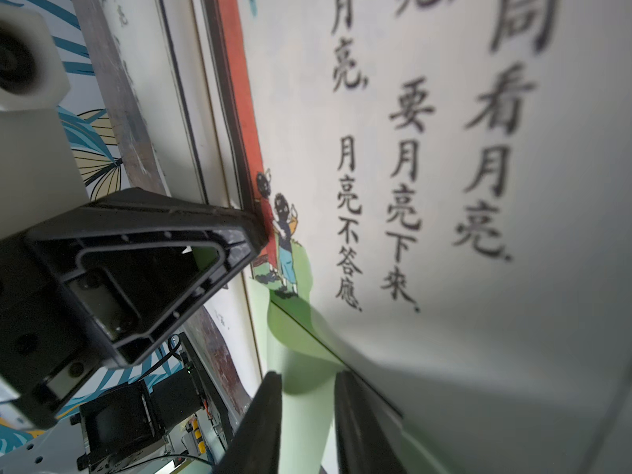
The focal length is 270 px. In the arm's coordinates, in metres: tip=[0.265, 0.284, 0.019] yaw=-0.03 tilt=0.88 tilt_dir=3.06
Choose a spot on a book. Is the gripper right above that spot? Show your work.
Book: pixel (303, 349)
Where the gripper would land: (317, 378)
Error right in the image ~ -0.009 m
Error up in the image ~ 0.006 m
Image right, in the arm's axes = (cos(yaw), sin(yaw)) = (cos(-0.03), sin(-0.03)) = (1.000, -0.030)
Image up, in the arm's axes = (-sin(yaw), cos(yaw)) = (0.030, 1.000)
Move = error right * image right + error up * image up = -0.009 * (1.000, -0.030) + 0.006 * (0.030, 1.000) = (-0.009, 0.006) m
New position = tip + move = (0.265, 0.284) + (-0.009, 0.006) = (0.256, 0.290) m
Distance to move = sqrt((-0.009)**2 + 0.006**2) = 0.011 m
Lined up (within 0.02 m)? 0.011 < 0.02, so yes
